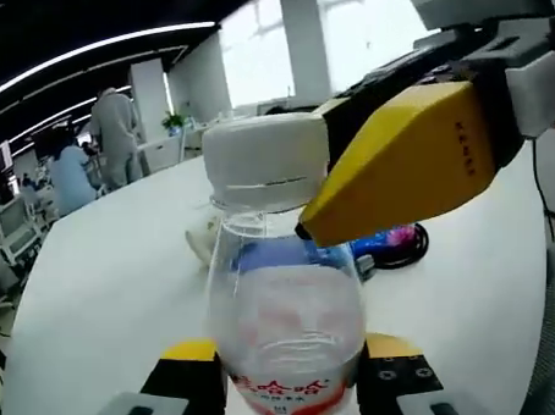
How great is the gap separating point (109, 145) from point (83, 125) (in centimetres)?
385.0

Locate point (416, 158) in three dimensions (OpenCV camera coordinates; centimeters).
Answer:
(2.9, -1.1, 4.8)

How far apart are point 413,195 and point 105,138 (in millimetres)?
2735

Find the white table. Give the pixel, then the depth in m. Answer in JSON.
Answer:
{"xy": [99, 293], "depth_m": 0.298}

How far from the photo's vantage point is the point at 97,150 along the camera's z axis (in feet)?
6.91

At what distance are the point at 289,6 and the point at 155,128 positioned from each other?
376.8 cm

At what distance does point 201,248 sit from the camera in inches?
10.95

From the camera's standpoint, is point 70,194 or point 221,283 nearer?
point 221,283

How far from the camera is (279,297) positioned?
6.5 centimetres

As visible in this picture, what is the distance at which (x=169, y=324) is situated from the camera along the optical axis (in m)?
0.23

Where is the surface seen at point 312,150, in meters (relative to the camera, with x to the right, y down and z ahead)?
(0.008, -0.014, 0.062)

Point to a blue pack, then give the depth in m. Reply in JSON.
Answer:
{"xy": [386, 244], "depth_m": 0.260}

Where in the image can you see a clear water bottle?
(289, 317)

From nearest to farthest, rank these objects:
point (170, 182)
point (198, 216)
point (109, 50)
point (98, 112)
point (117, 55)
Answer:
1. point (198, 216)
2. point (170, 182)
3. point (98, 112)
4. point (109, 50)
5. point (117, 55)

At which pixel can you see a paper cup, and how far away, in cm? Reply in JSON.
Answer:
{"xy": [197, 238], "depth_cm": 27.5}

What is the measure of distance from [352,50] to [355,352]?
3.04 m

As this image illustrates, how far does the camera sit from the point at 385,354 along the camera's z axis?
0.08 m

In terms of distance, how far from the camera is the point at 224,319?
0.07 metres

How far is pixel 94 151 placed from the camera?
82.80 inches

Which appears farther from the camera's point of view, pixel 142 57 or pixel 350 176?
pixel 142 57

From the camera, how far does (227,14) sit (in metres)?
3.56
